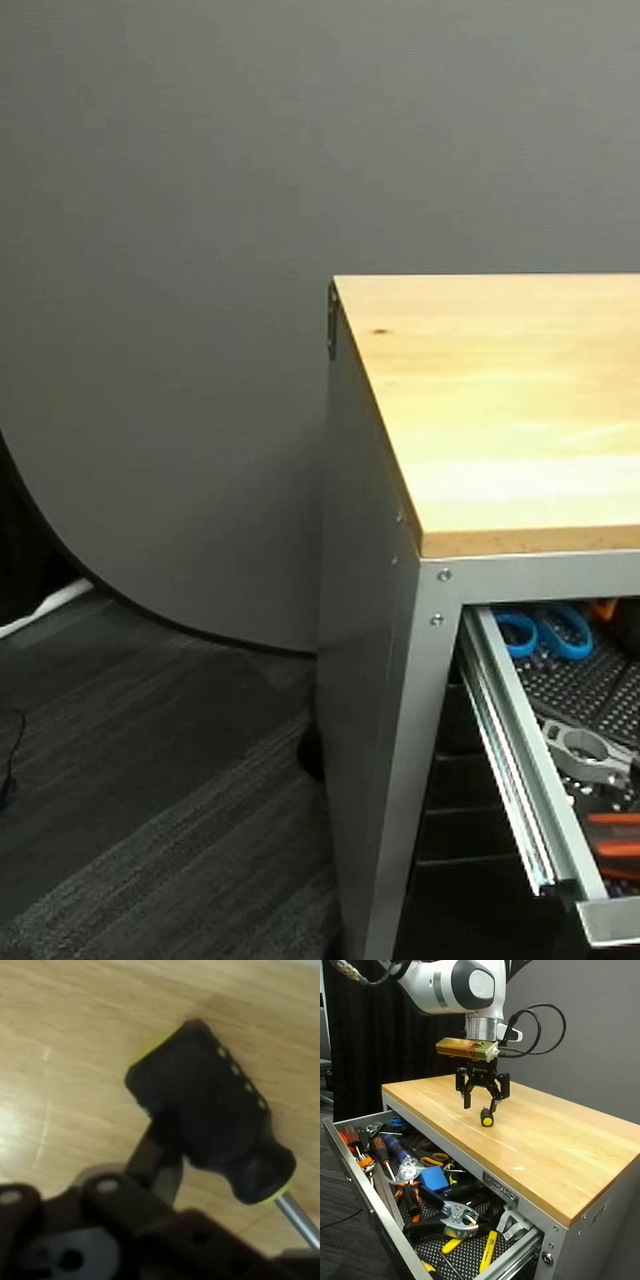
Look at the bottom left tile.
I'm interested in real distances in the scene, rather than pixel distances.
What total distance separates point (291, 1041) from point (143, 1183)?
0.255ft

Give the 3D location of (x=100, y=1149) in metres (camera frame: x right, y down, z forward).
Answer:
(-0.021, 0.011, 0.190)

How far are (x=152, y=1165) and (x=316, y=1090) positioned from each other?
0.242 feet

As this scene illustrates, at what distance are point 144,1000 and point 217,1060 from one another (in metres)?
0.035

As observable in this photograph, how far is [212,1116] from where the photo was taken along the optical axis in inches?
6.14

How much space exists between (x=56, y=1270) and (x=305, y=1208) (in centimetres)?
10.9

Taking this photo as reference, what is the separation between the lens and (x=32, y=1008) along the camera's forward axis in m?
0.176

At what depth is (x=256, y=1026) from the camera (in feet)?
0.551

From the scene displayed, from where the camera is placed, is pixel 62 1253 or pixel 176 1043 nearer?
pixel 62 1253

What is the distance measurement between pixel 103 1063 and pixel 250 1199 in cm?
6.7

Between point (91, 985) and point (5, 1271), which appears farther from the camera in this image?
point (91, 985)

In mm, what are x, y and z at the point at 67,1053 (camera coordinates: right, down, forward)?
(-31, -23, 179)

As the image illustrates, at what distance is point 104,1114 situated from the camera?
0.185 meters

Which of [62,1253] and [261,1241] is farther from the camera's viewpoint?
[261,1241]

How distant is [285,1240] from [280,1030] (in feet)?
0.266

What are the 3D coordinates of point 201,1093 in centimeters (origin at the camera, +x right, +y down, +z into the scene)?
(1.3, -0.8, 15.4)

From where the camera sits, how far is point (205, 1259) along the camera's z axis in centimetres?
8.5

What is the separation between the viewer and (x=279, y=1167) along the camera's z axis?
0.535 feet

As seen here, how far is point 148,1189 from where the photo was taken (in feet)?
0.398

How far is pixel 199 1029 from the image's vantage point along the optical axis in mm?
153

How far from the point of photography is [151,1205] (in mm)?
107
